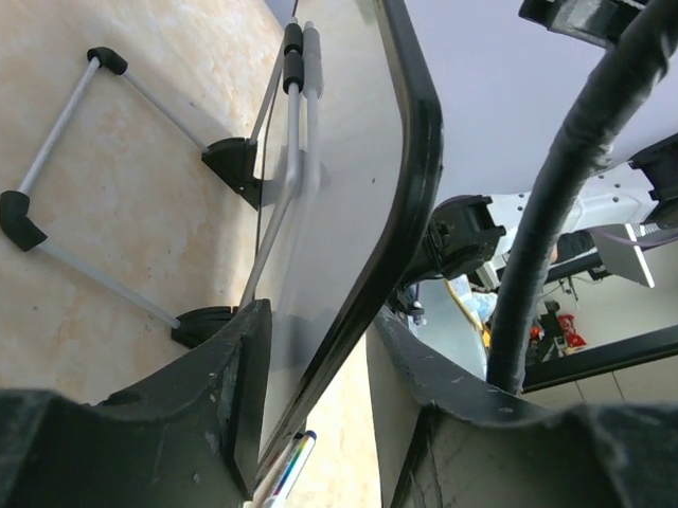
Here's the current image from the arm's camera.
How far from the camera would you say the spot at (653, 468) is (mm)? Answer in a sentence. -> The spot at (653, 468) sits 32 millimeters from the camera.
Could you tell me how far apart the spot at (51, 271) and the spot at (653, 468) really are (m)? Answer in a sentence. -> The estimated distance from the spot at (653, 468) to the spot at (51, 271) is 0.218 meters.
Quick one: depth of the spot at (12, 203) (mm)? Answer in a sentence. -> In camera coordinates, the spot at (12, 203) has a depth of 182 millimeters.
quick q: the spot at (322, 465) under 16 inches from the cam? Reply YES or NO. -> YES
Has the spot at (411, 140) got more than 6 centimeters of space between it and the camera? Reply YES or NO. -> YES
